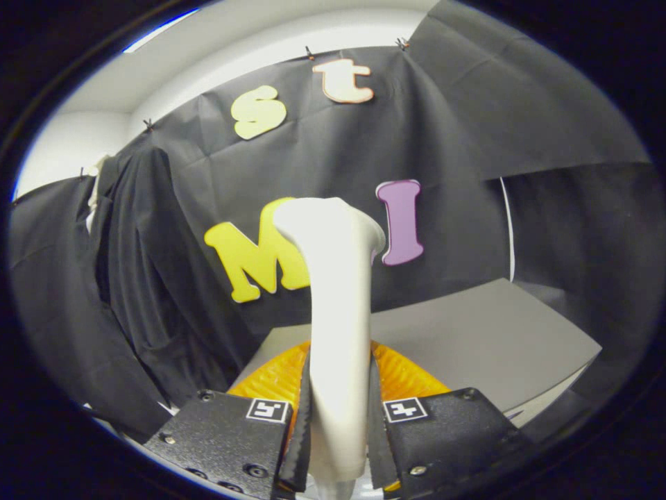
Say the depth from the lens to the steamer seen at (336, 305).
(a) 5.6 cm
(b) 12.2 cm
b
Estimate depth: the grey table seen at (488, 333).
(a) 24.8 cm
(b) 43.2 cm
a
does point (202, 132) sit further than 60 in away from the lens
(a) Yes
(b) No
b
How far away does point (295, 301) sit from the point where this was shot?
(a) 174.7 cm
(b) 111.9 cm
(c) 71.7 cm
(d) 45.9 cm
c
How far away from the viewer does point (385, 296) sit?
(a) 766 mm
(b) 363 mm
a
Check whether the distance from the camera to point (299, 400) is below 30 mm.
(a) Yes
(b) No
b
